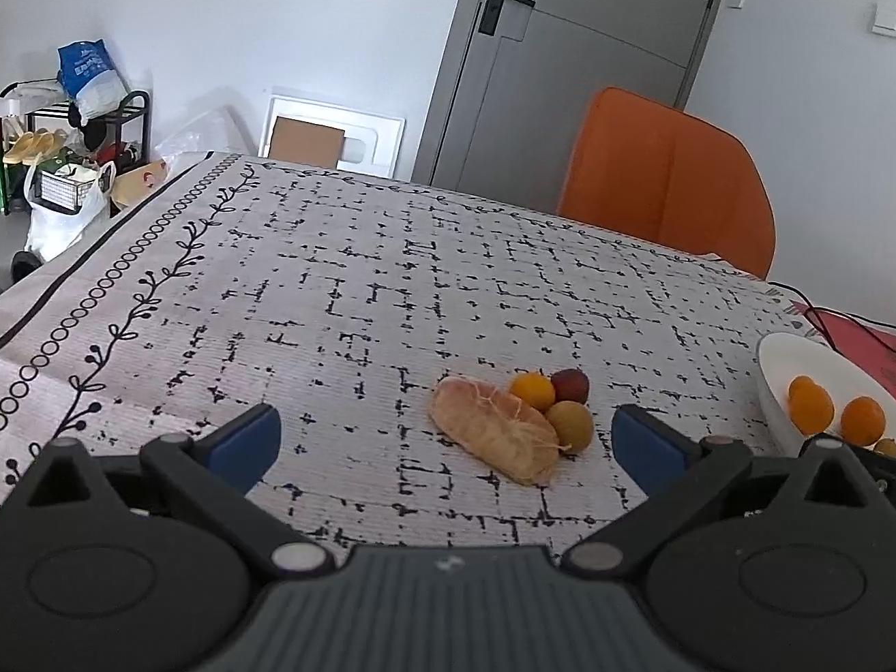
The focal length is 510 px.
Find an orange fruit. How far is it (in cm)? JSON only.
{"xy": [530, 388], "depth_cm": 25.2}
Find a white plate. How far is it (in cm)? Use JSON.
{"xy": [785, 357], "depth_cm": 34.1}
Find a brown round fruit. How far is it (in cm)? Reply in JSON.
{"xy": [573, 422], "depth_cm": 23.7}
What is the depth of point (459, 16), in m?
1.45
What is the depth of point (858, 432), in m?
0.28
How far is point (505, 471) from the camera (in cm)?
22.0
